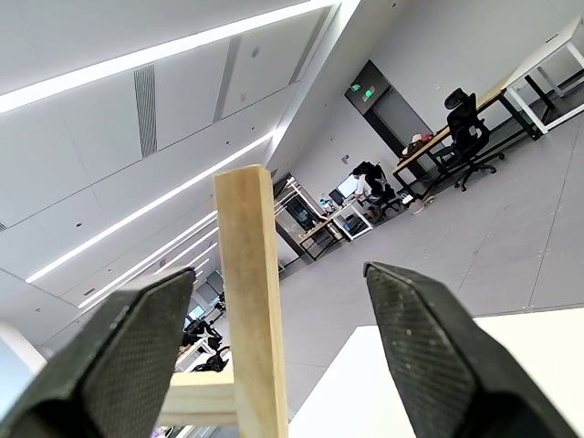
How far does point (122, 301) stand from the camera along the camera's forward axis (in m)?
0.07

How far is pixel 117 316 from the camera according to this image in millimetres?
64

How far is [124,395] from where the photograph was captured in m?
0.06

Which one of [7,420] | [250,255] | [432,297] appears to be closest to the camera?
[7,420]

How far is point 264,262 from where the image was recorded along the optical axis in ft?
0.37

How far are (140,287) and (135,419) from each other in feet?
0.10

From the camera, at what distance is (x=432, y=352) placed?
2.45 inches

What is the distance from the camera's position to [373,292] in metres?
0.10

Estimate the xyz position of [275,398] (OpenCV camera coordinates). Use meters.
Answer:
(-0.005, 0.064, 0.115)

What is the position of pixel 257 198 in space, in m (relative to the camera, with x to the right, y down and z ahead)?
(-0.012, -0.018, 0.110)

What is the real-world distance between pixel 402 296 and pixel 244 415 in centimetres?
8.9

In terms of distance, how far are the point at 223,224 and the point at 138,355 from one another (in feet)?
0.20

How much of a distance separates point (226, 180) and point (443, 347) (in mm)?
98

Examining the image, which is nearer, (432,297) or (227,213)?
(432,297)

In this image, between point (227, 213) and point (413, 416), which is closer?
point (413, 416)

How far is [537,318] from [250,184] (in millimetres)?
563

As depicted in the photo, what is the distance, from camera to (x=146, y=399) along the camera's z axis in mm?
71

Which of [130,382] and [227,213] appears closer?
[130,382]

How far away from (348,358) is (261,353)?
72.8 centimetres

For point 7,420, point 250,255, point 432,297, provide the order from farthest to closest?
point 250,255
point 432,297
point 7,420

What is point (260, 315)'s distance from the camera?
11.4 cm

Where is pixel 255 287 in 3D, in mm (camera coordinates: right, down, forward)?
(-13, 18, 114)

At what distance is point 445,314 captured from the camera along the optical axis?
6.3 centimetres
